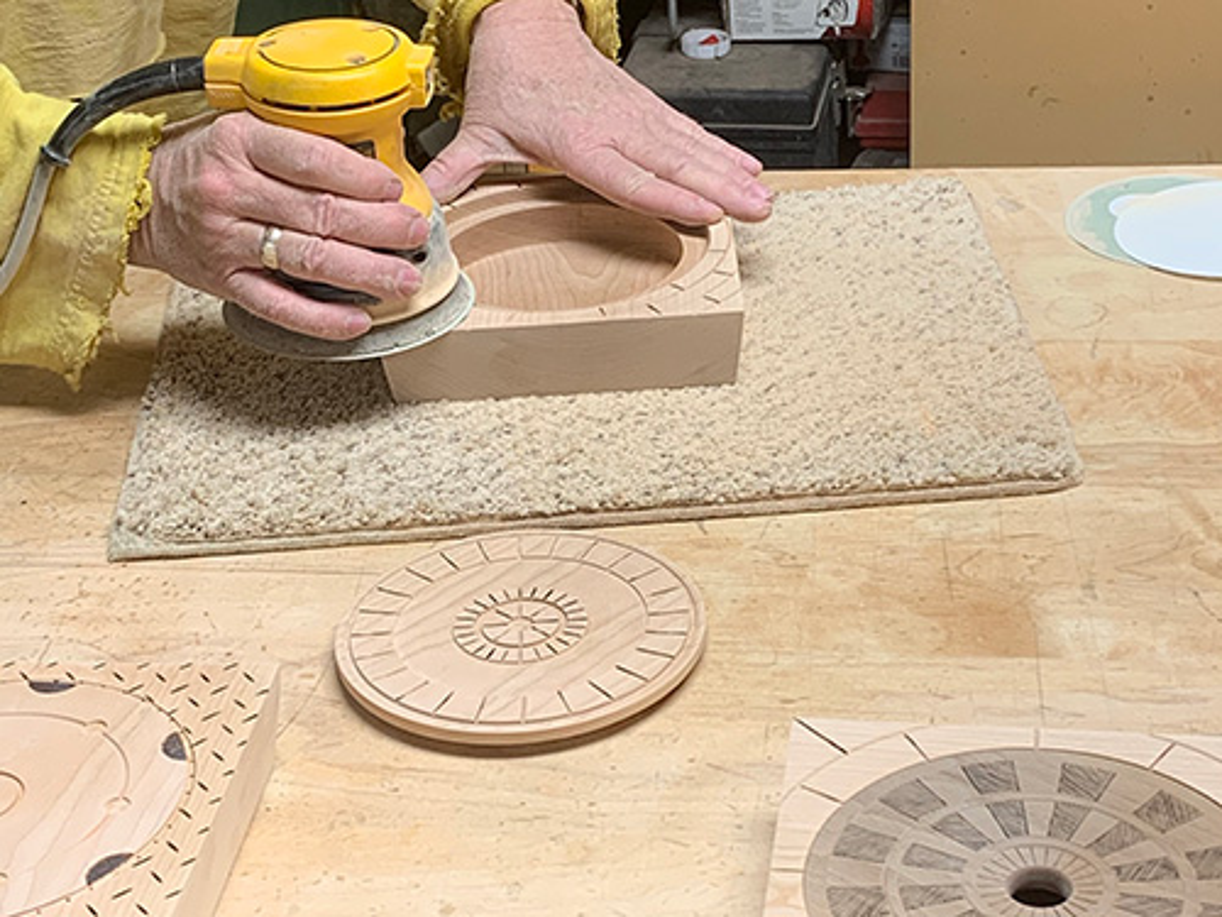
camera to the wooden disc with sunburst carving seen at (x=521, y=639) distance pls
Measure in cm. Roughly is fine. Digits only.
122
